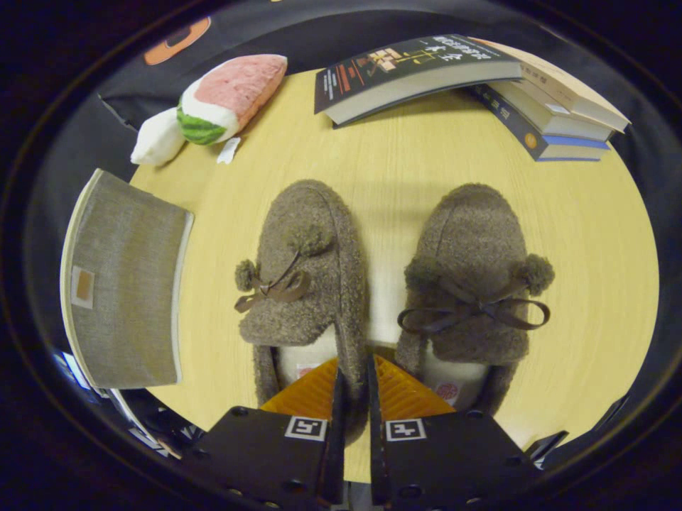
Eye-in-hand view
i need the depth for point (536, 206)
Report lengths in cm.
Approximately 15.8 cm
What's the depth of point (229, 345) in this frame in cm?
Approximately 18.9 cm
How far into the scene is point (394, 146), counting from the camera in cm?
Approximately 21.5 cm
